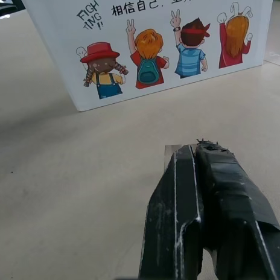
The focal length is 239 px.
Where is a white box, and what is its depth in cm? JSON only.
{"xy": [161, 26], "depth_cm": 17.2}
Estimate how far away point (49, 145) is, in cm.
17.5
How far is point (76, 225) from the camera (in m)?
0.13
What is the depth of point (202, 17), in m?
0.18
